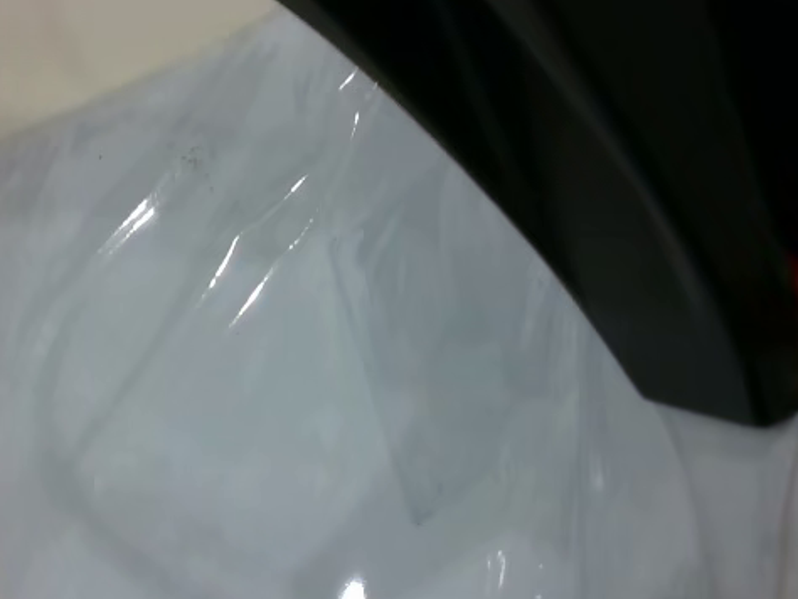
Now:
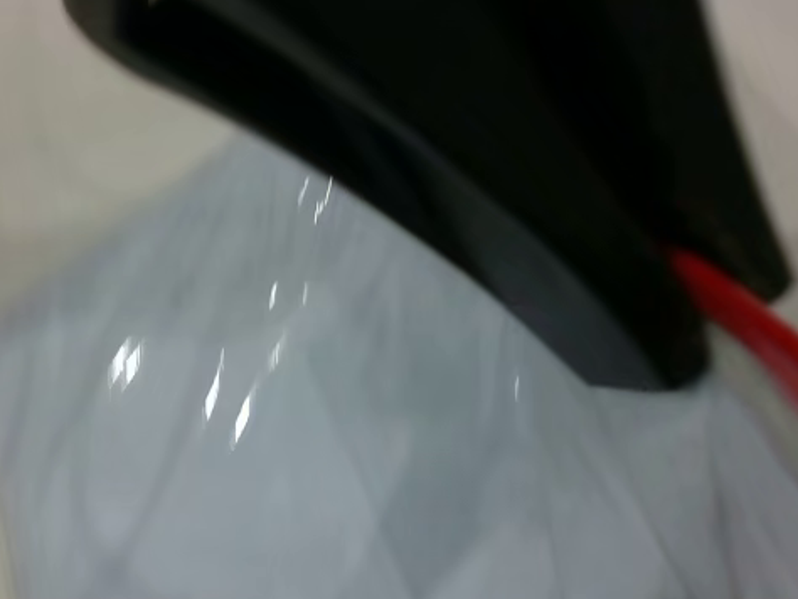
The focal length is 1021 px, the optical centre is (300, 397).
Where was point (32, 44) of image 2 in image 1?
out of view
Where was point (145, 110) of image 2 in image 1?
[187, 26]
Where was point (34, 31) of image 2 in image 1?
out of view
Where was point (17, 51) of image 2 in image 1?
out of view
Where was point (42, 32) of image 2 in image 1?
out of view
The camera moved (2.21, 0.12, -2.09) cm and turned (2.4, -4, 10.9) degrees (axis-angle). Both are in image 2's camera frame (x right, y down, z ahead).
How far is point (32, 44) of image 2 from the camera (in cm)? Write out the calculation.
Same point in image 1: out of view, so can't triangulate
Depth by eye ≈ 44.5 cm
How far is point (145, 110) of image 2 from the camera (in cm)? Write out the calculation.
Same point in image 1: (187, 26)
Lens distortion: small
Corrected for the turn = (187, 26) rotated by (-2.4, 4, -10.9) degrees = (197, 97)
Shift in x = 197 − 145 = 52 px
Pixels from centre = 197 − 300 = -103 px
Depth = (focal length × move right − pixels from centre × move ahead) / shift = (1021 × 2.21 − (-103) × (-2.09)) / 52 = (2256.41 − 215.27) / 52 = 2041.14 / 52 = 39.3 cm
